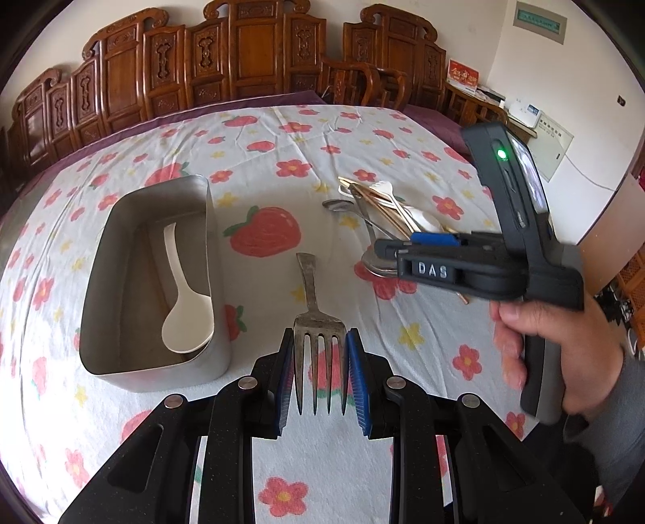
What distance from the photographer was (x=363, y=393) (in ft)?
0.259

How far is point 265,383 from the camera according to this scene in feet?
0.265

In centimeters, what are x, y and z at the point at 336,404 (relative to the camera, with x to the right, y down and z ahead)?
(1.1, 9.7, 16.8)

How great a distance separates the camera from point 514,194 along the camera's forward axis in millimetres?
96

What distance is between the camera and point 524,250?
0.101 m

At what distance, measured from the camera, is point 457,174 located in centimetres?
41.3

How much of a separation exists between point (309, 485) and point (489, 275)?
0.179 metres

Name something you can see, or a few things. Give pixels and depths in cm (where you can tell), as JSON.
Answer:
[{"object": "white spoon", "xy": [184, 306], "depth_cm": 18.4}, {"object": "steel box", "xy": [153, 282], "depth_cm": 20.8}, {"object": "metal fork", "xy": [313, 310]}]

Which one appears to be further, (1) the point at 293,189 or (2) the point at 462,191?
(2) the point at 462,191

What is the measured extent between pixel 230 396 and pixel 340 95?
1.095m

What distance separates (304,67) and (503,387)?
1.379 metres

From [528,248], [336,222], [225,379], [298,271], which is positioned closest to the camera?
[528,248]

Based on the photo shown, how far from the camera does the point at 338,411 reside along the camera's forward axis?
0.165 meters

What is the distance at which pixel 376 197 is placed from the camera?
1.010 ft

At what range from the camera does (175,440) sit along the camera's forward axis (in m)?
0.049

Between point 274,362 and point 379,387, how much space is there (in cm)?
4.1

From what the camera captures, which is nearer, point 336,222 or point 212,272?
point 212,272

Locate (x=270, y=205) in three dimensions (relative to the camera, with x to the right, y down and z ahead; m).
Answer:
(-0.063, -0.083, 0.289)
